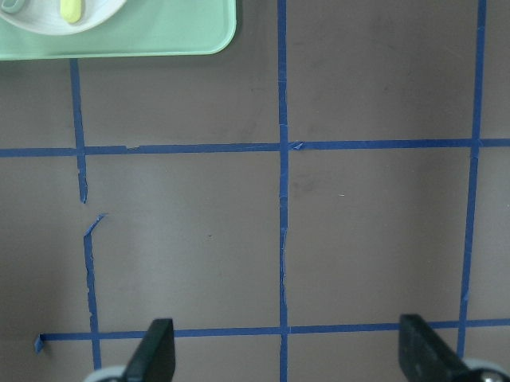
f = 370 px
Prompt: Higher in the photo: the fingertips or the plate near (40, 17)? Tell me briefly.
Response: In the photo, the plate near (40, 17) appears higher than the fingertips.

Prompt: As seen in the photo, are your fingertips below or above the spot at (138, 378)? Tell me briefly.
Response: In the photo, the fingertips are above the spot at (138, 378).

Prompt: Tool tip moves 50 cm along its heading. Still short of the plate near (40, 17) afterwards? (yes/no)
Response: No.

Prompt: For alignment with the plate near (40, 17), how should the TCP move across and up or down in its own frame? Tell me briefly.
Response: Go 26.0 cm left and 22.8 cm up.

